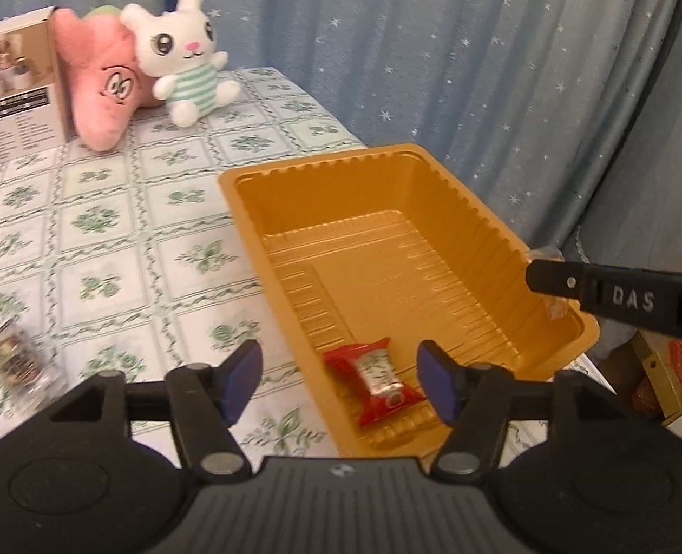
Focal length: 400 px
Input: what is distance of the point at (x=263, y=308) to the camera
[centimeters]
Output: Its depth is about 31.9 cm.
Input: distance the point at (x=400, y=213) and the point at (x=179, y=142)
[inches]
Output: Around 11.3 in, point to point.
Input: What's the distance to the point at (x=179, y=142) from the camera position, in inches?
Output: Close to 18.2 in.
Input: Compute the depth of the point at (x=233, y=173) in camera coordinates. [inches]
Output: 13.1 in.
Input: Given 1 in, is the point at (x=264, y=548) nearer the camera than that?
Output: No.
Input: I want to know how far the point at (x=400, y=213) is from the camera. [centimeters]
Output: Roughly 42.5 cm from the viewpoint.
